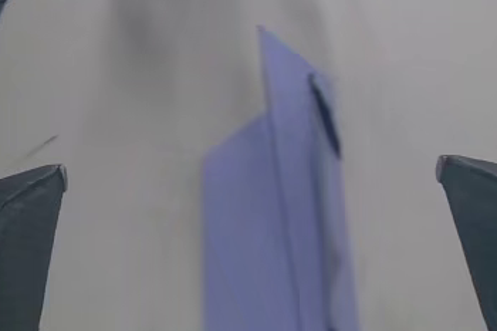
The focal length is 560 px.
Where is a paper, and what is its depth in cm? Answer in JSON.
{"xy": [280, 303], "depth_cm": 17.8}
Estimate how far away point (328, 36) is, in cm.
26.4
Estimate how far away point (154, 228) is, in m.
0.193
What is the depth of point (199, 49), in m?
0.252
